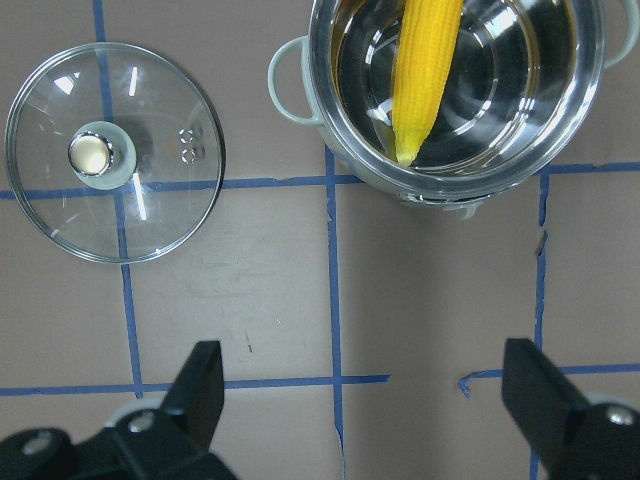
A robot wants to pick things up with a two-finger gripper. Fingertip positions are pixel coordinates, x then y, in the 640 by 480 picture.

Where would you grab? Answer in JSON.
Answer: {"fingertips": [[62, 143], [139, 165]]}

